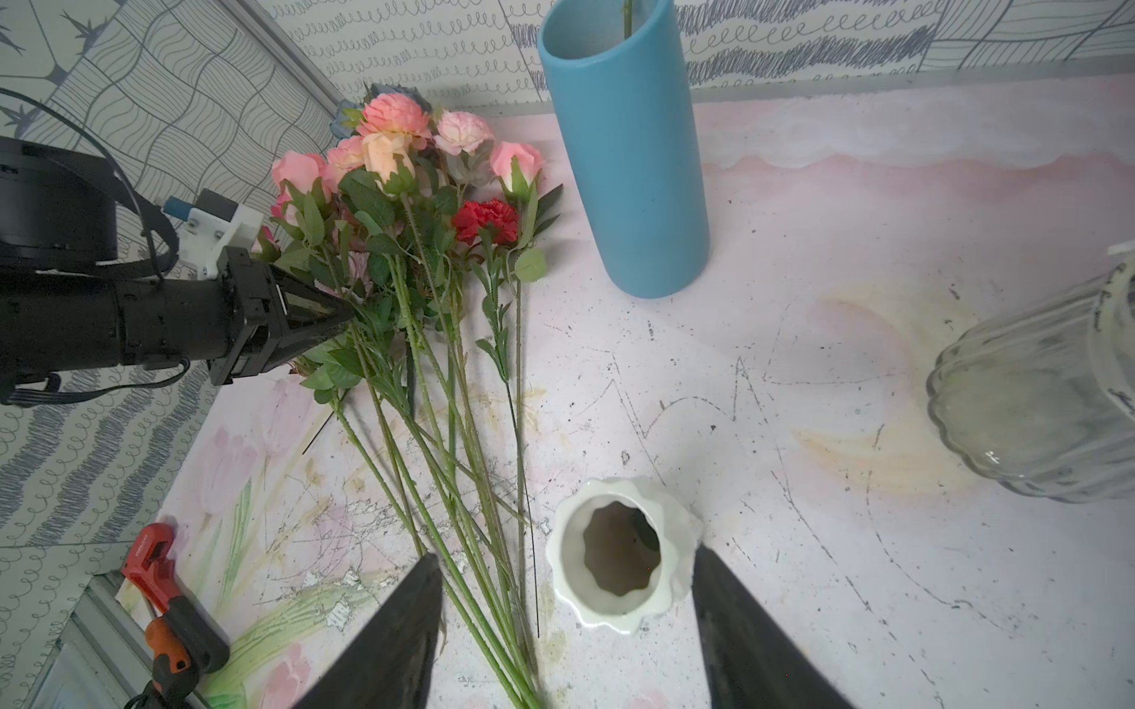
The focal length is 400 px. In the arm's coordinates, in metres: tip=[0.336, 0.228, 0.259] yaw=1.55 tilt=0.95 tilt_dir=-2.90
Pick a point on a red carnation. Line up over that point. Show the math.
Red carnation: pixel (494, 212)
Spot straight below the gripper: (671, 556)
Error right in the image ≈ -0.138 m
Error up in the image ≈ 0.293 m
Image right, in the arm's axes = (cos(yaw), sin(yaw)) = (cos(1.55), sin(1.55)) = (0.021, 1.000)
Image up, in the arm's axes = (-sin(yaw), cos(yaw)) = (-1.000, 0.021)
Move = error right × image right + error up × image up = -0.138 × (0.021, 1.000) + 0.293 × (-1.000, 0.021) = (-0.296, -0.132) m
New position = tip + move = (0.336, 0.228) + (-0.296, -0.132) = (0.040, 0.096) m
Length of the move = √((-0.296)² + (-0.132)²) = 0.324 m
Lined up before moving (within 0.02 m)? 0.324 ≥ 0.02, so no
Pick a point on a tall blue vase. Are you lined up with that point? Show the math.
Tall blue vase: pixel (616, 84)
Spot straight below the gripper: (671, 556)
Error right in the image ≈ 0.017 m, after correcting for the viewing angle (in raw pixels, the point is left of the landing spot)
Error up in the image ≈ 0.203 m
Image right, in the arm's axes = (cos(yaw), sin(yaw)) = (cos(1.55), sin(1.55)) = (0.021, 1.000)
Image up, in the arm's axes = (-sin(yaw), cos(yaw)) = (-1.000, 0.021)
Move = error right × image right + error up × image up = 0.017 × (0.021, 1.000) + 0.203 × (-1.000, 0.021) = (-0.203, 0.021) m
New position = tip + move = (0.336, 0.228) + (-0.203, 0.021) = (0.133, 0.249) m
Length of the move = √((-0.203)² + 0.021²) = 0.204 m
Lined up (within 0.02 m)? 0.204 ≥ 0.02, so no
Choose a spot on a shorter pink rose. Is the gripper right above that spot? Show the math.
Shorter pink rose: pixel (506, 151)
Spot straight below the gripper: (671, 556)
Error right in the image ≈ -0.130 m
Error up in the image ≈ 0.370 m
Image right, in the arm's axes = (cos(yaw), sin(yaw)) = (cos(1.55), sin(1.55)) = (0.021, 1.000)
Image up, in the arm's axes = (-sin(yaw), cos(yaw)) = (-1.000, 0.021)
Move = error right × image right + error up × image up = -0.130 × (0.021, 1.000) + 0.370 × (-1.000, 0.021) = (-0.373, -0.122) m
New position = tip + move = (0.336, 0.228) + (-0.373, -0.122) = (-0.037, 0.106) m
Length of the move = √((-0.373)² + (-0.122)²) = 0.392 m
Lined up (within 0.02 m)? 0.392 ≥ 0.02, so no
